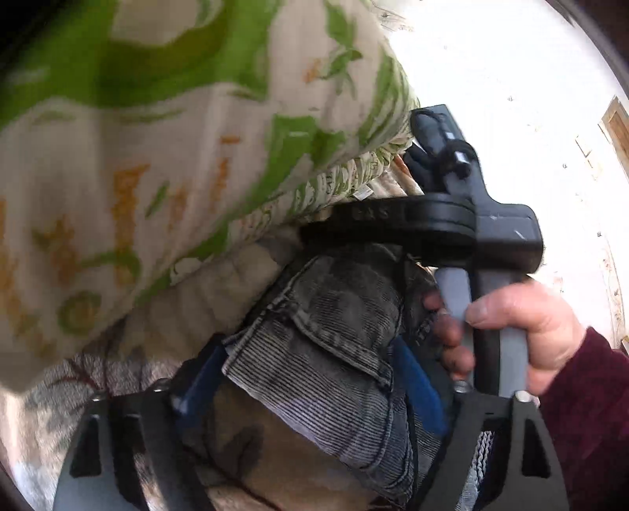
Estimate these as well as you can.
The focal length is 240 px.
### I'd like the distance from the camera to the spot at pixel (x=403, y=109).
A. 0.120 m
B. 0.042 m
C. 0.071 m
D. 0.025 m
A. 0.120 m

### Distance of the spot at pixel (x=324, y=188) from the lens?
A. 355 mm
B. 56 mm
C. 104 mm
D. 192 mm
D. 192 mm

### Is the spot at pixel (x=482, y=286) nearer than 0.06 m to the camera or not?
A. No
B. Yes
A. No

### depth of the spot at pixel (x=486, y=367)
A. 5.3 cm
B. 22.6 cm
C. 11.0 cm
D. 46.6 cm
C. 11.0 cm

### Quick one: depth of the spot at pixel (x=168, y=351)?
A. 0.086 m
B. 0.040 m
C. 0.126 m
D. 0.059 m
A. 0.086 m

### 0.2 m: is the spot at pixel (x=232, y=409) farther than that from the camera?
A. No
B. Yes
A. No

